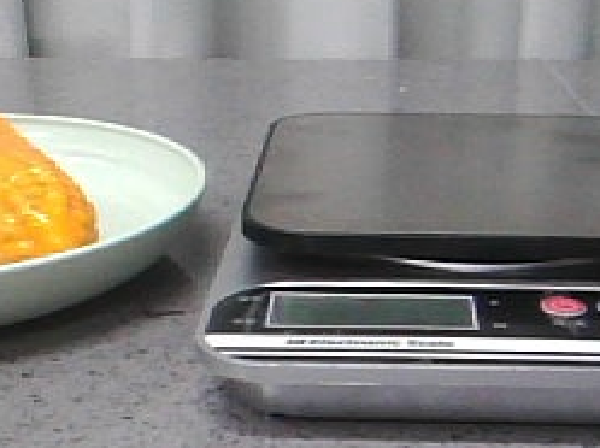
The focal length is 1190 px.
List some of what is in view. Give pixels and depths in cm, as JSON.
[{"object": "black silver kitchen scale", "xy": [463, 263], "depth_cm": 32.4}]
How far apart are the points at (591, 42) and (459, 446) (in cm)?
58.0
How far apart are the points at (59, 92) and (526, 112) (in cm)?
31.5
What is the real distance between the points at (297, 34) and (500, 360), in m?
0.54
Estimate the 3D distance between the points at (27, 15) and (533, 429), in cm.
60.6
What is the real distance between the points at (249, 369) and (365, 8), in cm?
52.1
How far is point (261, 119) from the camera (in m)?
0.86
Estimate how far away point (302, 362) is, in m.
0.29
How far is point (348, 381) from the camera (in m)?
0.28
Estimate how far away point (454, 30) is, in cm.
83.0
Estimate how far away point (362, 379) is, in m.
0.28
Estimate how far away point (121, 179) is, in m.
0.46
